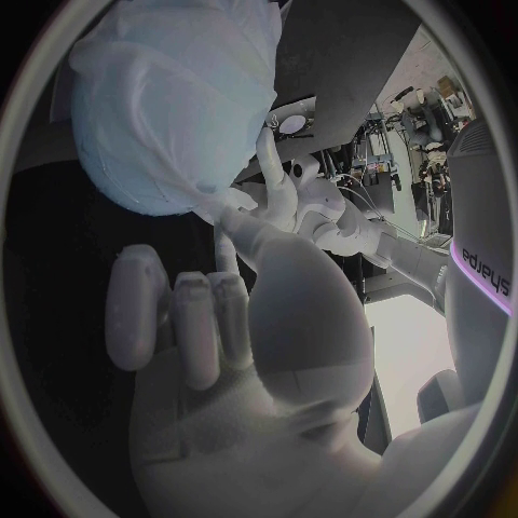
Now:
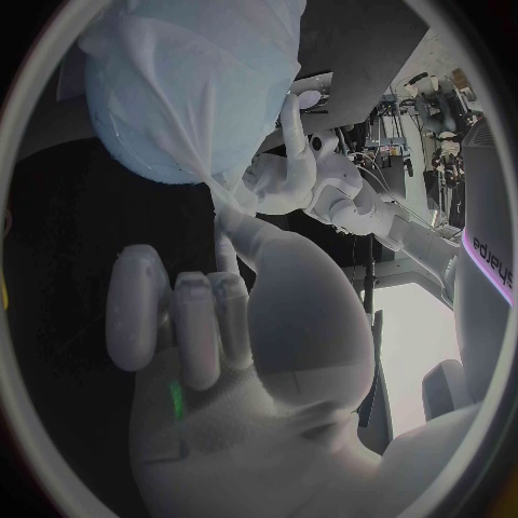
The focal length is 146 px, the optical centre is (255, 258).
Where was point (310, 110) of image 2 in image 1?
[295, 135]
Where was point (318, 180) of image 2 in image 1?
[300, 207]
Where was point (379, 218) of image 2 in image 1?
[364, 238]
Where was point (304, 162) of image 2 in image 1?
[284, 192]
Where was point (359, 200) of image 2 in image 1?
[343, 222]
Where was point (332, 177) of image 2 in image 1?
[314, 203]
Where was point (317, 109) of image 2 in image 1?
[303, 133]
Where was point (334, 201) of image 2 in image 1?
[317, 225]
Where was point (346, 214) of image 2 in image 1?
[330, 237]
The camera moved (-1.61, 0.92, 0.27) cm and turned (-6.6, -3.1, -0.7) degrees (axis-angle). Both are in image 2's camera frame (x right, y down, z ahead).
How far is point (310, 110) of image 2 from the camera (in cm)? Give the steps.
In image 1: (295, 135)
Lens distortion: too large to triangulate
Depth ≈ 33.7 cm
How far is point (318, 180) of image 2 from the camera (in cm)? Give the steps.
In image 1: (300, 207)
Lens distortion: too large to triangulate
Depth ≈ 21.1 cm
